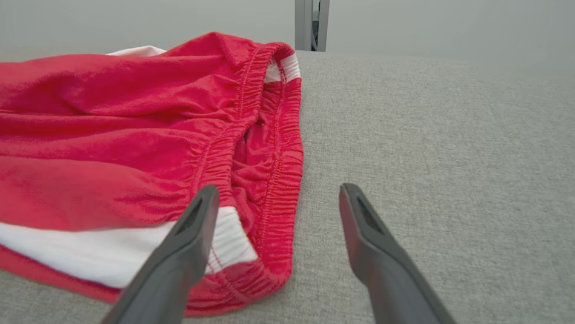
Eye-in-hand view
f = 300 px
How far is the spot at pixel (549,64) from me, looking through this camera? 58.3 cm
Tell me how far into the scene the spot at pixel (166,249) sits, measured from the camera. 7.6 cm
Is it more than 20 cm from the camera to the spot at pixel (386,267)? no
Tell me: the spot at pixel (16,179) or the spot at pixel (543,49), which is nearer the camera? the spot at pixel (16,179)
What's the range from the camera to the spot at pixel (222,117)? 19.7 cm
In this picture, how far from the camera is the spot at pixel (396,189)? 17.4 cm
